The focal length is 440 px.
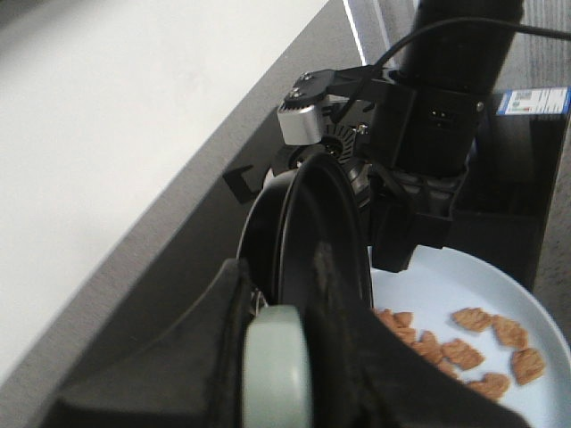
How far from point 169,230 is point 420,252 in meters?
0.367

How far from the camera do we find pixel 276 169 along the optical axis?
57.7 cm

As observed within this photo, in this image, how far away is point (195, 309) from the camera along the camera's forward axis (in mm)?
91

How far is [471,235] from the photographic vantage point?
39.4cm

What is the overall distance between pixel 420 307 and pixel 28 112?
1.570 ft

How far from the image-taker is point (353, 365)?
0.242 ft

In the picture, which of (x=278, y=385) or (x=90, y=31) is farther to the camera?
(x=90, y=31)

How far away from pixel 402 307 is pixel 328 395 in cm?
29.8

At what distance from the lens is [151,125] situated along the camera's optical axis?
649mm

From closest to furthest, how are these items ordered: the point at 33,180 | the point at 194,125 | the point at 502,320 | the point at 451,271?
the point at 502,320
the point at 451,271
the point at 33,180
the point at 194,125

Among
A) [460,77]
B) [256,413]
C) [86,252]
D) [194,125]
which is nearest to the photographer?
[256,413]

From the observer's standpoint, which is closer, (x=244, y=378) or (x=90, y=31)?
(x=244, y=378)

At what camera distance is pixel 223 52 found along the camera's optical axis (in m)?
0.744

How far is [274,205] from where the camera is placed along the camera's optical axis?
163 mm

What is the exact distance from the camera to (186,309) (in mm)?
487

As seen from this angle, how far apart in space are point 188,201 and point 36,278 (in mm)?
220

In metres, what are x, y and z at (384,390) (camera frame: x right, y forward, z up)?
(0.014, 0.063, -0.028)

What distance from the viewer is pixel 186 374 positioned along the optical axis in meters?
0.064

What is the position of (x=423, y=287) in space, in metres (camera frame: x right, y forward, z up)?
(0.115, 0.370, -0.079)

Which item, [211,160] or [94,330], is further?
[211,160]

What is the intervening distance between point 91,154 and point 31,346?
251 millimetres

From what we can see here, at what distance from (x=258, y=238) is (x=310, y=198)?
7.9 cm

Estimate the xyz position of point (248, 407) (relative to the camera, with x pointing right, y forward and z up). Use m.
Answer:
(-0.007, 0.084, -0.041)
